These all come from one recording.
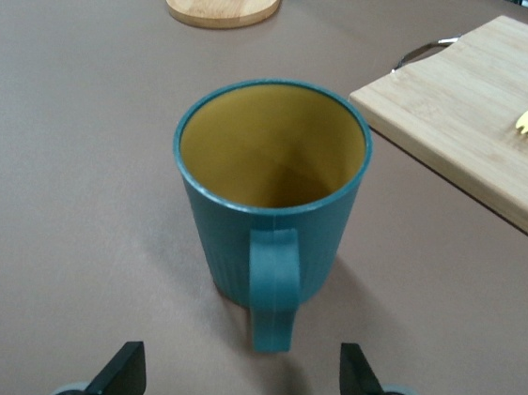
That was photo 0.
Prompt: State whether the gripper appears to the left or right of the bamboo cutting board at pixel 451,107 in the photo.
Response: Left.

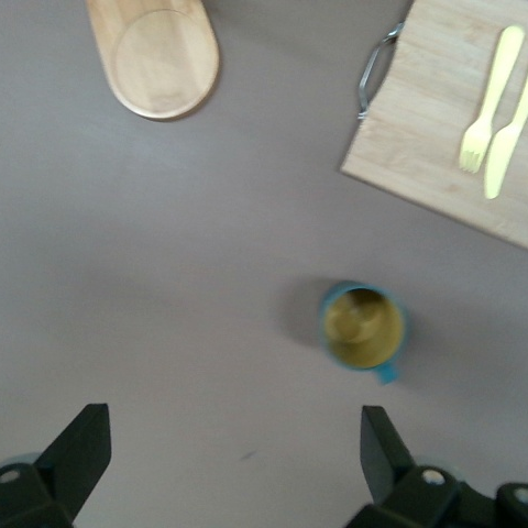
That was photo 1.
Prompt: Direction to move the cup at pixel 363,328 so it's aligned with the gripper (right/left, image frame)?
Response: Left.

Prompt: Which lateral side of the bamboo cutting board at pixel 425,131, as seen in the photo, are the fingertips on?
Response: Left.

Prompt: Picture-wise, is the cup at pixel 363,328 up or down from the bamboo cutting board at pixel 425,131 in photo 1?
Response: Down.

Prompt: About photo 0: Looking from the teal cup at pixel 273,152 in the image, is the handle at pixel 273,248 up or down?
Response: Down.

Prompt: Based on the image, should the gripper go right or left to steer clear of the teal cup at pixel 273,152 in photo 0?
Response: Left.

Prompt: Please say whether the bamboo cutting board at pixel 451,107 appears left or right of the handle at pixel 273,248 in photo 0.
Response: Right.

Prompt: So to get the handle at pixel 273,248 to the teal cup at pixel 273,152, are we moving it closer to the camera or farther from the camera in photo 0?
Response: Farther.

